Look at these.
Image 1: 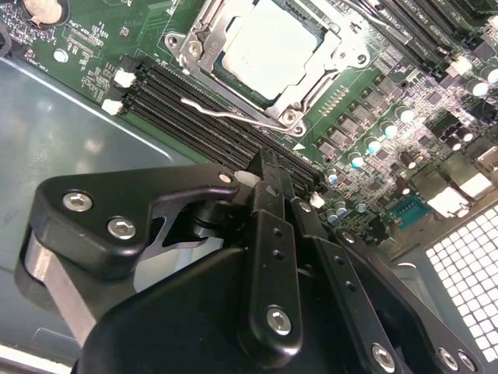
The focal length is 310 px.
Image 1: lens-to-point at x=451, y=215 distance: 203 mm
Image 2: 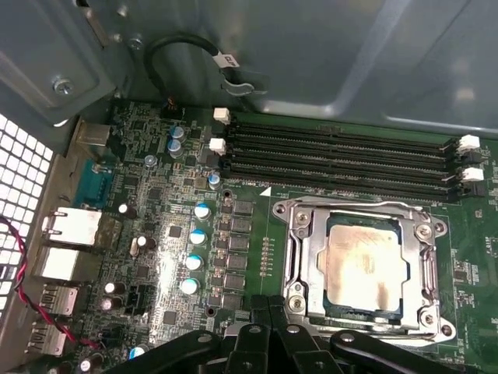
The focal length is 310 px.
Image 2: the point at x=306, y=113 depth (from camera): 200 mm
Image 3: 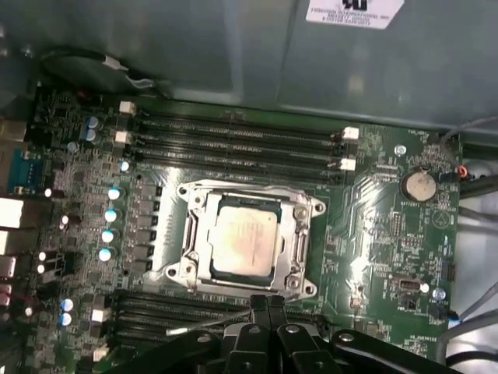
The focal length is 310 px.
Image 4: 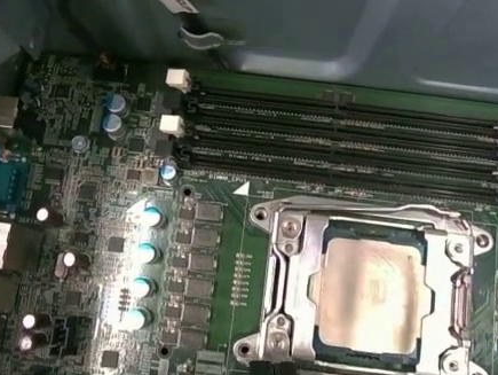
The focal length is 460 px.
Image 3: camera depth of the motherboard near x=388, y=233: 210 mm
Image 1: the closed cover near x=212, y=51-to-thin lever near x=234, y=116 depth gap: 26 mm
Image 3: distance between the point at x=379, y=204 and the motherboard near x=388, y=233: 21 mm
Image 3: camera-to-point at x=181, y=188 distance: 214 mm
